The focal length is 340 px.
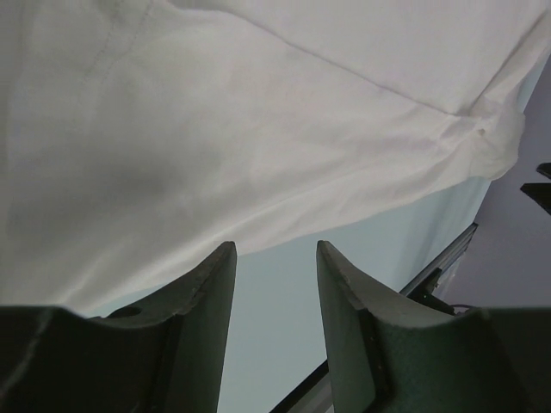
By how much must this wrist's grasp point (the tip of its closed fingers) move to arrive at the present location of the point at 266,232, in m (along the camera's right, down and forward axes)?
(-0.005, 0.001, 0.055)

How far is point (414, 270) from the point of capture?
0.551 m

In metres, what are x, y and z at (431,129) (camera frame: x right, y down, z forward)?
(0.146, -0.069, 0.319)

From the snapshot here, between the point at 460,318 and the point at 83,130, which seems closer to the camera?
the point at 460,318

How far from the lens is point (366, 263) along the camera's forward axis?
0.363 m

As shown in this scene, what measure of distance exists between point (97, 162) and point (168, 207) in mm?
36

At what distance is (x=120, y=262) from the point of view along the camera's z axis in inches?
5.63

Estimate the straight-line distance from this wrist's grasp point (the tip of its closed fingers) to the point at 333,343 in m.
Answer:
0.054

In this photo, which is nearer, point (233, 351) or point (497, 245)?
point (233, 351)

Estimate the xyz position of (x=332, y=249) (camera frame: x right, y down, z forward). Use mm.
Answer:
(22, 19, 134)

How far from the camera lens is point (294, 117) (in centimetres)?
18.0

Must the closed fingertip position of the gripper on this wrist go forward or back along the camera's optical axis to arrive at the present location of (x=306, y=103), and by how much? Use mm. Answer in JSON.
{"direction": "forward", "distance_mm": 33}

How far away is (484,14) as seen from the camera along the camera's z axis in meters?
0.310

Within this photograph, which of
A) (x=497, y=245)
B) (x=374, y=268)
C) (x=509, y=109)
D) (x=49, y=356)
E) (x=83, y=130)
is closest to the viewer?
(x=49, y=356)

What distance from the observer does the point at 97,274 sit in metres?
0.138

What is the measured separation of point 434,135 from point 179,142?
0.276 m

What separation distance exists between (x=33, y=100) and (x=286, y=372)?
325mm

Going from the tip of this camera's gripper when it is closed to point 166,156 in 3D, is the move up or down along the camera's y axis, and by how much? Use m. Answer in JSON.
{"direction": "up", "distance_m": 0.037}

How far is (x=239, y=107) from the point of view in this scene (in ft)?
0.503

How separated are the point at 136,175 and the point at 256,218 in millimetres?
75

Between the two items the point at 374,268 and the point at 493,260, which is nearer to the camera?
the point at 374,268

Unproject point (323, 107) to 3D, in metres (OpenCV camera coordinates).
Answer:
(0.026, -0.054, 0.193)

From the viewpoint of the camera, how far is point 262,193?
0.186 m

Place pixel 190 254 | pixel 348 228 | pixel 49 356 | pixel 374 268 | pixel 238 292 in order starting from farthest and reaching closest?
1. pixel 374 268
2. pixel 348 228
3. pixel 238 292
4. pixel 190 254
5. pixel 49 356

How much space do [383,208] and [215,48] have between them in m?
0.228

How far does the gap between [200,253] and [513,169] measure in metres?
0.776

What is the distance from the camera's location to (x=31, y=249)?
0.117 meters
